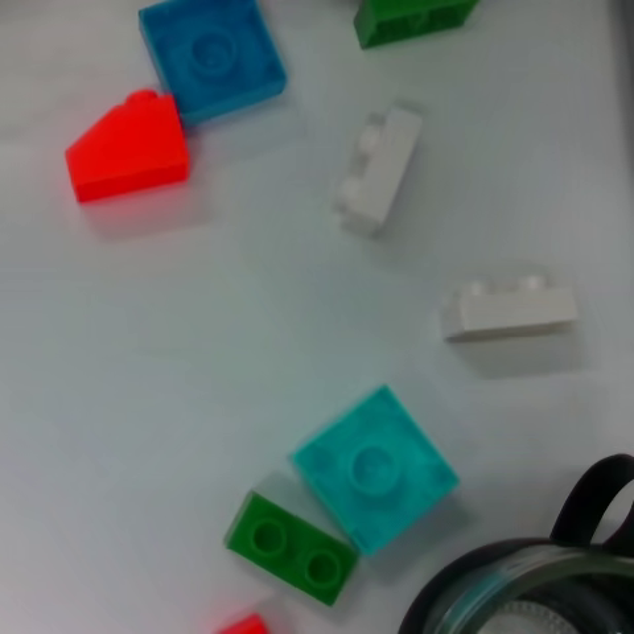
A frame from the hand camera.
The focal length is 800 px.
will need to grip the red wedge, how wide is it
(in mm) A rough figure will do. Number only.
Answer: 32
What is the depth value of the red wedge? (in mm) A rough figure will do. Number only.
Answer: 219
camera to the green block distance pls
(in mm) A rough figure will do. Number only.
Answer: 207
